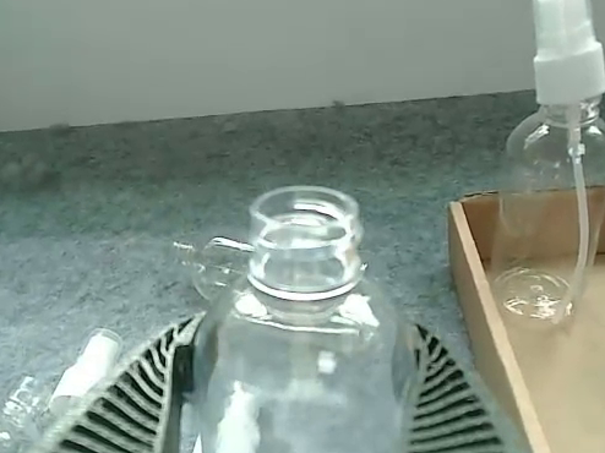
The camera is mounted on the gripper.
Operator: depth of the spot at pixel <107, 303> relative to the spot at pixel <341, 396>, how much more
Robot: 7.7 inches
Operator: Give me the depth of the spot at pixel <55, 203>.
Robot: 15.6 inches
Operator: please estimate depth for the spot at pixel <164, 322>
Robot: 11.4 inches
Operator: depth of the spot at pixel <458, 225>
Robot: 10.3 inches
Operator: What distance is the spot at pixel <168, 102> from the camera at?
Robot: 18.7 inches
